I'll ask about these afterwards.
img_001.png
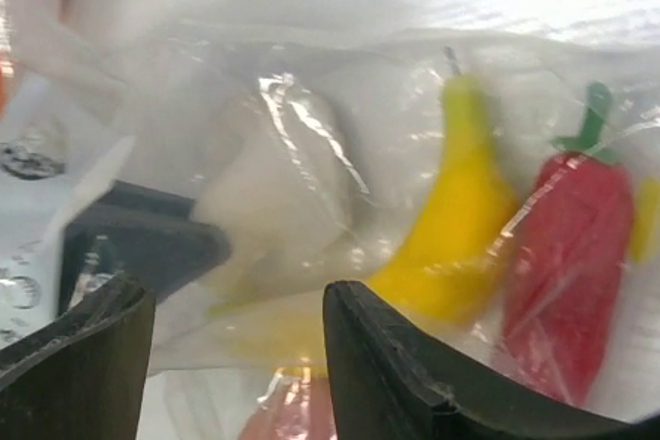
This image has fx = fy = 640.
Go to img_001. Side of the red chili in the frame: right.
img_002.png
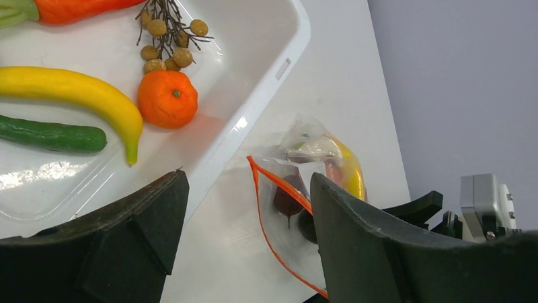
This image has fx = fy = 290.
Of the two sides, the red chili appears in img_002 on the left.
